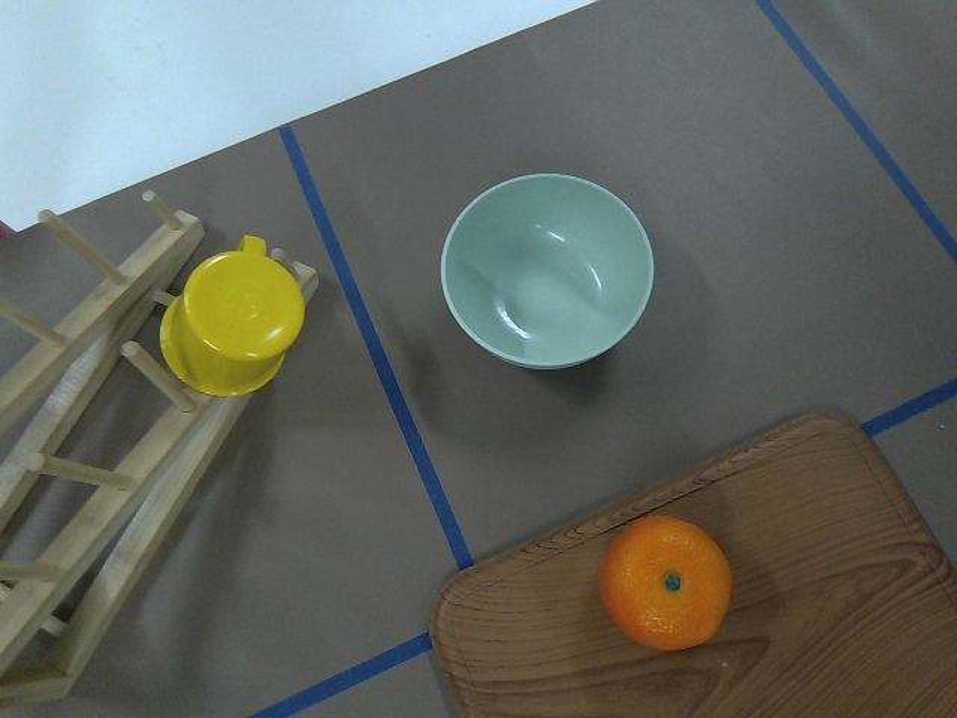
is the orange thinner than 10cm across Yep.
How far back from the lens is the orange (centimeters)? 37.1
